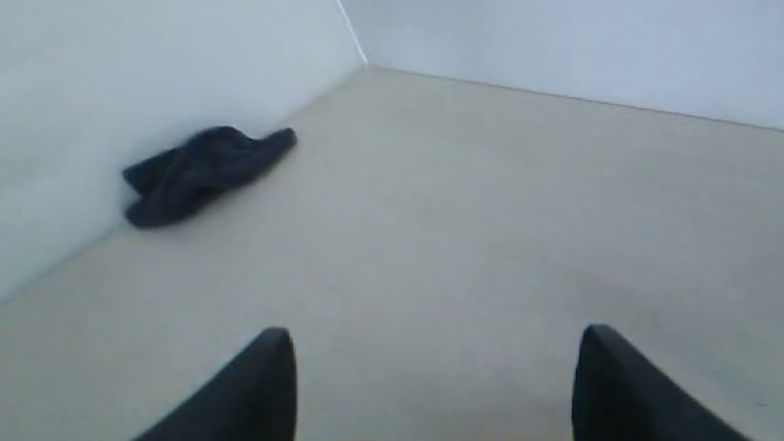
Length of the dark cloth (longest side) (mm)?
213 millimetres

